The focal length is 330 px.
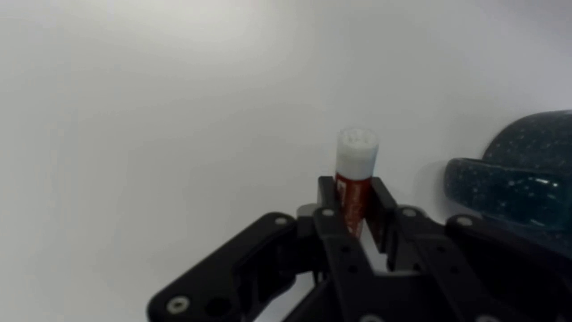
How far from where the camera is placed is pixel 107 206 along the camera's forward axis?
0.203m

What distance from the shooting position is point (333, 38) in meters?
0.203

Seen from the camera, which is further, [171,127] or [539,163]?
[171,127]

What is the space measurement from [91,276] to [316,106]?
177 millimetres

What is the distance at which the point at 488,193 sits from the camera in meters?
0.157

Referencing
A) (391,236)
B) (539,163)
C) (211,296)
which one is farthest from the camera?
(539,163)

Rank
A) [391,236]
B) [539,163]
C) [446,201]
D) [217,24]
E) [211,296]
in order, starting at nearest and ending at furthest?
[211,296] → [391,236] → [539,163] → [217,24] → [446,201]

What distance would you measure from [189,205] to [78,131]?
0.078 metres

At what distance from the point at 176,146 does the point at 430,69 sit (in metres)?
0.167

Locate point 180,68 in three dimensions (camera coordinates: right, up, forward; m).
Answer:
(-0.063, 0.055, 0.197)

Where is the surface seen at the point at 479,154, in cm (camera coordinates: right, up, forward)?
(12.9, 0.5, 21.8)

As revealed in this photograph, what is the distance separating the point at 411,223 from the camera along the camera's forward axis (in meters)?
0.120

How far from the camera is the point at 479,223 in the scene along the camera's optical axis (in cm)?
11.9

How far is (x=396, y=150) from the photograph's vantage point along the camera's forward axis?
0.701ft

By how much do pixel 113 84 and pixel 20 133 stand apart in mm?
61

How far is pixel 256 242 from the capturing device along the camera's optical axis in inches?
4.24

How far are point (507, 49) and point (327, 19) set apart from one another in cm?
11.9

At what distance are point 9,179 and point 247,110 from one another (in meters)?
0.147

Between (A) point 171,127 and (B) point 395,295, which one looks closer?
(B) point 395,295

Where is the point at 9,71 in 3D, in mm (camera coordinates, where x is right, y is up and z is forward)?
(-158, 51, 190)

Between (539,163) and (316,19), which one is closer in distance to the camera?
(539,163)

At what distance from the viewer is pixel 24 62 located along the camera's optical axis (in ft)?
0.622

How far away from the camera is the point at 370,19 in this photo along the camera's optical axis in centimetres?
20.3
